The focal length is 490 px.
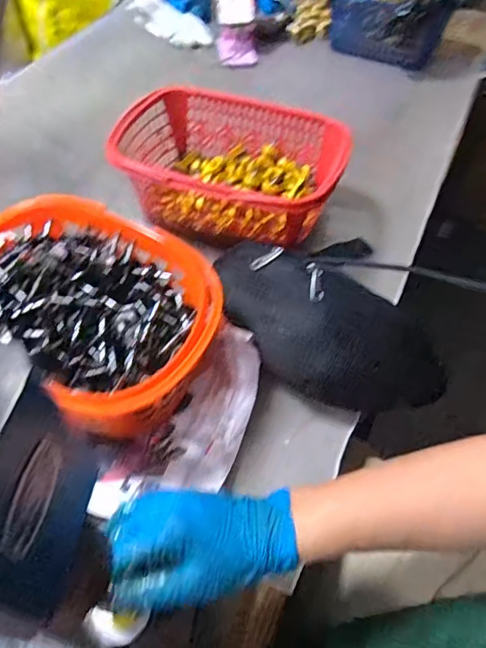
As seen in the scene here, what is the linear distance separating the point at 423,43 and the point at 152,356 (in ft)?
2.646

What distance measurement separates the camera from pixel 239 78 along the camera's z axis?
933mm

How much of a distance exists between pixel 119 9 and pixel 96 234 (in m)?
0.712

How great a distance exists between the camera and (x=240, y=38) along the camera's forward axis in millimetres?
948

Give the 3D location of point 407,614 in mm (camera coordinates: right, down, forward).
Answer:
(145, 257, 437)

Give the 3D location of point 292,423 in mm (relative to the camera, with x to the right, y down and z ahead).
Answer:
(50, 102, 503)

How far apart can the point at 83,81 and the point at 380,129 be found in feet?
1.753

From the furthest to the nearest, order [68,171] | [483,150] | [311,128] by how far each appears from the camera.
1. [483,150]
2. [68,171]
3. [311,128]

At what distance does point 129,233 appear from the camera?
1.611ft

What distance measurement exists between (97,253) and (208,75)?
60.8 cm

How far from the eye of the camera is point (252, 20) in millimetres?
928

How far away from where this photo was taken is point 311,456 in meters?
0.494

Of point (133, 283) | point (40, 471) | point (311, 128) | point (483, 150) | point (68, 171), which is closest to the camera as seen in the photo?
point (40, 471)

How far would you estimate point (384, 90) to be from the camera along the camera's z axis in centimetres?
90.6

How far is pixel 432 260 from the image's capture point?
142.7 centimetres

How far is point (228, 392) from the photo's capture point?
1.672 ft

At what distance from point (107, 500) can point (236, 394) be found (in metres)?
0.157

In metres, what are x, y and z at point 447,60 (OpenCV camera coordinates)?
(0.382, -0.493, 0.927)

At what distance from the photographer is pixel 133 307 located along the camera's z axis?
477mm

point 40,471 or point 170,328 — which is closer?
point 40,471

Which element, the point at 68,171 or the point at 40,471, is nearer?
the point at 40,471

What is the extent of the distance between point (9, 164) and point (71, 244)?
29.2 cm
